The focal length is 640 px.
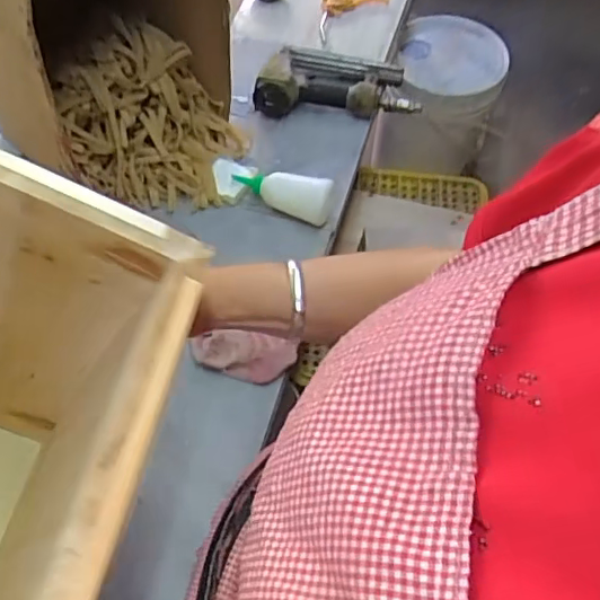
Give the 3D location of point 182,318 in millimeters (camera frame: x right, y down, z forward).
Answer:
(-61, 9, 326)

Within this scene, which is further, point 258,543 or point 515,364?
point 258,543

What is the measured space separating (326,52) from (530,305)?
3.153 feet

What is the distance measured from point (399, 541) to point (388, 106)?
901mm

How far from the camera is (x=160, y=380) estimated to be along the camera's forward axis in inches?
12.01

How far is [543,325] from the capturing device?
0.794 ft

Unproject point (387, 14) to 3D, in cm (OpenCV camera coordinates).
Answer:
(15.7, -52.5, 121.1)

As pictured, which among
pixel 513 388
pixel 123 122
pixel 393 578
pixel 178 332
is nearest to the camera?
pixel 393 578

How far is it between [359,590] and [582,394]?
0.097m

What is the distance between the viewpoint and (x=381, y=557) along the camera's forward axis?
0.219 metres

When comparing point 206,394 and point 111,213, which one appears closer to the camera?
point 111,213

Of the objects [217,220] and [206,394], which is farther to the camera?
[217,220]

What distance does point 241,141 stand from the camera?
979mm

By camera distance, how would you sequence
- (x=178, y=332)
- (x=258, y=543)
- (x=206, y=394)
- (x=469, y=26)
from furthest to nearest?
1. (x=469, y=26)
2. (x=206, y=394)
3. (x=178, y=332)
4. (x=258, y=543)

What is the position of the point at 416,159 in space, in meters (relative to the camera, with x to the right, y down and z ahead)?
(0.295, -0.361, 1.698)

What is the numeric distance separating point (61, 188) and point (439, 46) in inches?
57.00

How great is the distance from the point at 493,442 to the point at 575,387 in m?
0.033

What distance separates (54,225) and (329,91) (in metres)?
0.780

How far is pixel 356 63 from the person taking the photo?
1.112 metres

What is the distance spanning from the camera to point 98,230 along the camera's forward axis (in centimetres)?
33.2

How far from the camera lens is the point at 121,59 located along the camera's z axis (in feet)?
2.893

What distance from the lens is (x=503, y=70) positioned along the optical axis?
1.536m

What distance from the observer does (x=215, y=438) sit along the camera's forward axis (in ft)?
2.501
